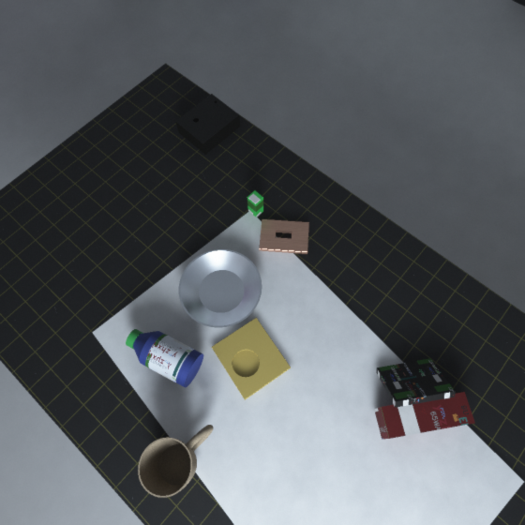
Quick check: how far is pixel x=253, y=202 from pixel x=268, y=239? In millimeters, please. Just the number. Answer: 74
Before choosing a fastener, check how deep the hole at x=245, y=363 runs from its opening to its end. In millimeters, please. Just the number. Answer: 7
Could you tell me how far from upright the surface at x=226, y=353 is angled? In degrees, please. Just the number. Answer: 90
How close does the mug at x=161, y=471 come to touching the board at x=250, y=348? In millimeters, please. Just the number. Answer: 68
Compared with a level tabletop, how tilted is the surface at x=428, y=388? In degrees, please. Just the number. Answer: 41
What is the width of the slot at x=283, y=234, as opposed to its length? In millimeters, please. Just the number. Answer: 15
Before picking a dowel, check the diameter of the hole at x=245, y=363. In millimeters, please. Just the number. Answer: 45
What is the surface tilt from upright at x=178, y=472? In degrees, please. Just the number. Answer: 90
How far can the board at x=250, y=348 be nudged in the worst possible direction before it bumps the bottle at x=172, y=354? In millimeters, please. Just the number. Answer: 21
